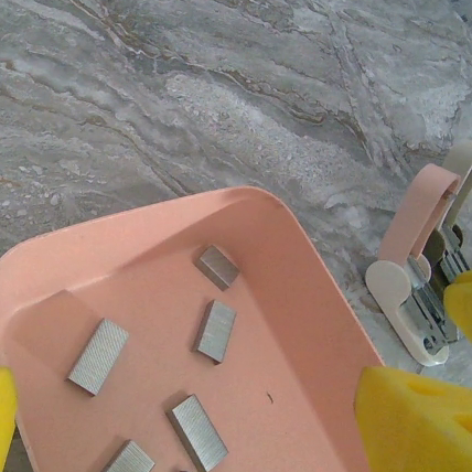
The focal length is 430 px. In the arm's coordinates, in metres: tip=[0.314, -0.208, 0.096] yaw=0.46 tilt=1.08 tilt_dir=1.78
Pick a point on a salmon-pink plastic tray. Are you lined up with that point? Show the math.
Salmon-pink plastic tray: at (278, 398)
Where the gripper would land if it went straight down: (93, 436)
Gap right in the picture ≈ 0.082 m
Gap up in the picture ≈ 0.020 m
Picture right, in the arm's axes = (cos(yaw), sin(yaw)) = (cos(0.46), sin(0.46)) = (0.896, 0.444)
Picture up, in the arm's axes = (-sin(yaw), cos(yaw)) = (-0.444, 0.896)
Move = gap right × picture right + gap up × picture up = 0.082 × (0.896, 0.444) + 0.020 × (-0.444, 0.896) = (0.065, 0.054) m
Target = tip + move = (0.314, -0.208) + (0.065, 0.054) = (0.379, -0.154) m
Length of the move = √(0.065² + 0.054²) = 0.085 m
Lined up (within 0.02 m)? 0.085 ≥ 0.02, so no
